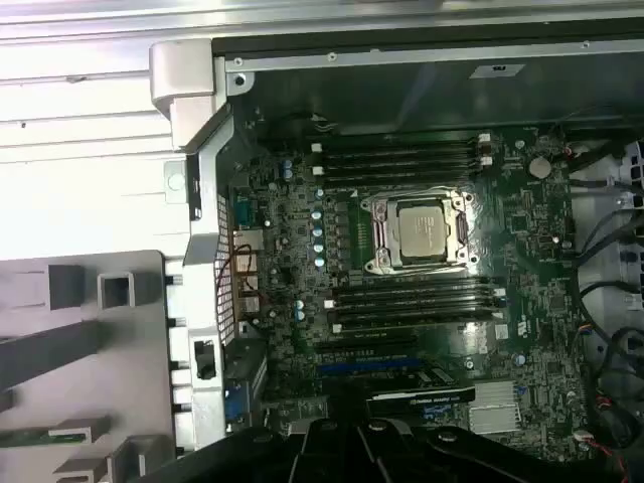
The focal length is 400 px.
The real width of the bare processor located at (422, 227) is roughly 0.042 m.
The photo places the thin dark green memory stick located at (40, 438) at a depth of 0.343 m.
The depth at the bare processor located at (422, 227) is 0.353 m.
